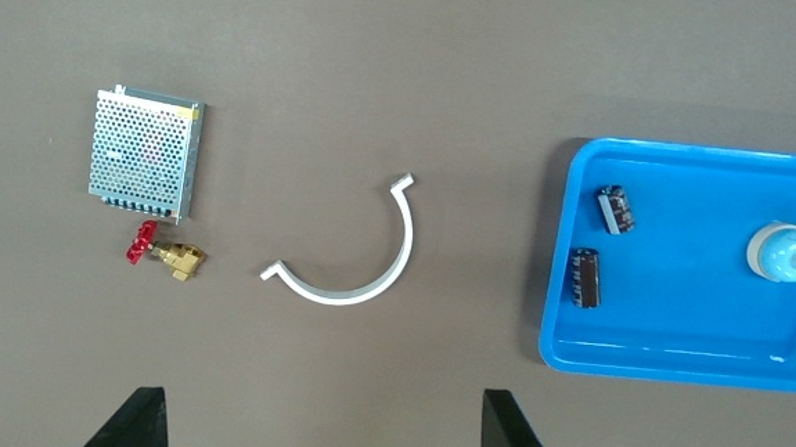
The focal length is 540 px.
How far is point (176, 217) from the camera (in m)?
0.569
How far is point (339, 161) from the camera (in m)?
0.586
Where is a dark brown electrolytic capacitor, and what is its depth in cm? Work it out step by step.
Pixel: (584, 259)
Edges: (584, 248), (584, 307)
Span in pixels = 307 − 248 = 59 px
Actual span ≈ 6.7 cm
Depth = focal length × actual span / span in pixels = 540 × 6.7 / 59 = 61.3 cm
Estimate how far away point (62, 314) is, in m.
0.632
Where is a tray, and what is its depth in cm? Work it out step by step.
Pixel: (687, 313)
Edges: (666, 379), (686, 146)
Span in pixels = √((686 − 666)² + (379 − 146)²) = 234 px
Actual span ≈ 26.2 cm
Depth = focal length × actual span / span in pixels = 540 × 26.2 / 234 = 60.5 cm
